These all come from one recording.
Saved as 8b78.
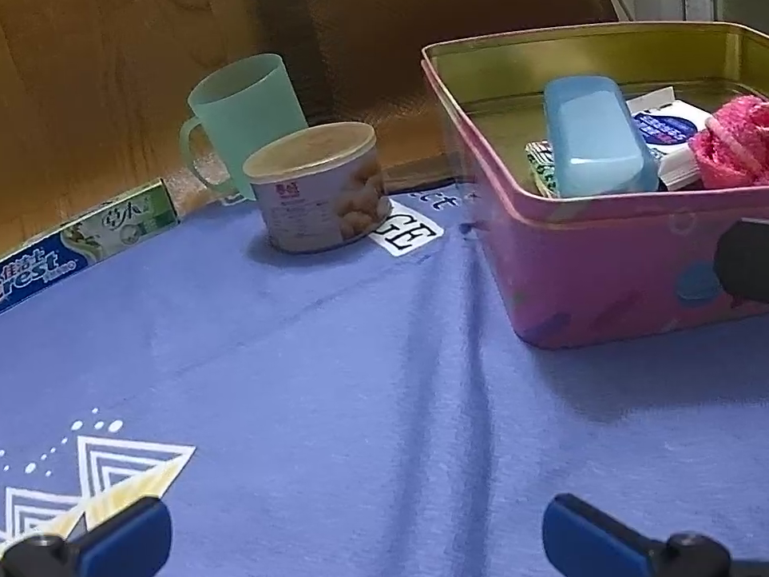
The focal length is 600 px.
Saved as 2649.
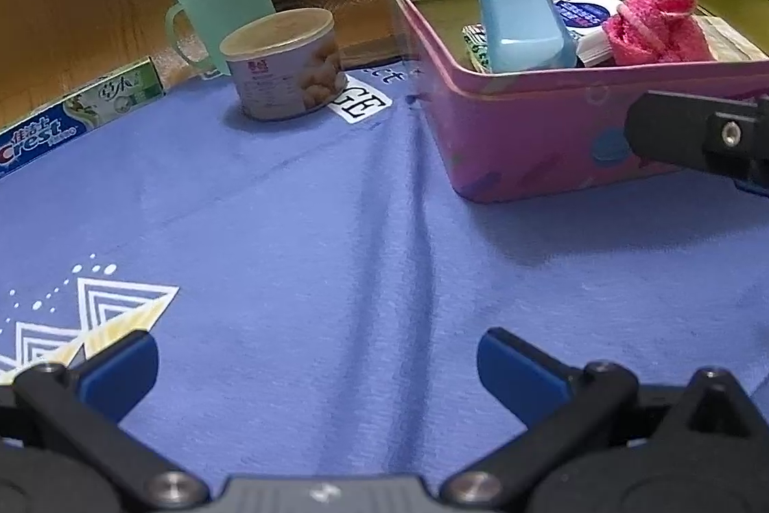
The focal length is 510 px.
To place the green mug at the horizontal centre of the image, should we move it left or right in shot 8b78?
right
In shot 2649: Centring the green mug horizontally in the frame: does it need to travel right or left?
right
